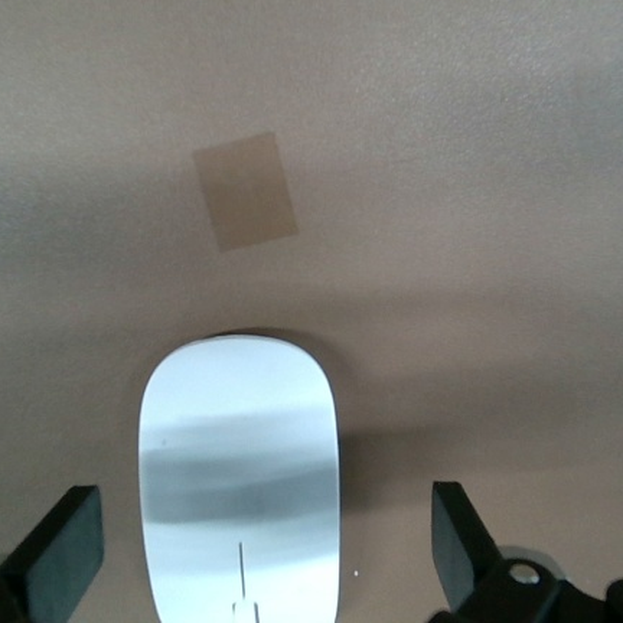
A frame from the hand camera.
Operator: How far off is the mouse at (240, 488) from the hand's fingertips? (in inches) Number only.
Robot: 0.4
